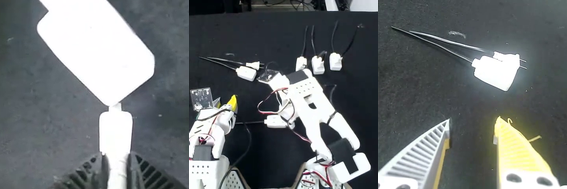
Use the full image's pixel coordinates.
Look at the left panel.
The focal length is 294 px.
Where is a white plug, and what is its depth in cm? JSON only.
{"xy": [115, 134], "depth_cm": 13.2}
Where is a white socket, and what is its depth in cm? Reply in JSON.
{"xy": [95, 49], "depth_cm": 12.4}
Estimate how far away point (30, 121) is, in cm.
17.4
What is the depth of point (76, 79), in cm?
15.5
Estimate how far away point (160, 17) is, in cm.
13.3
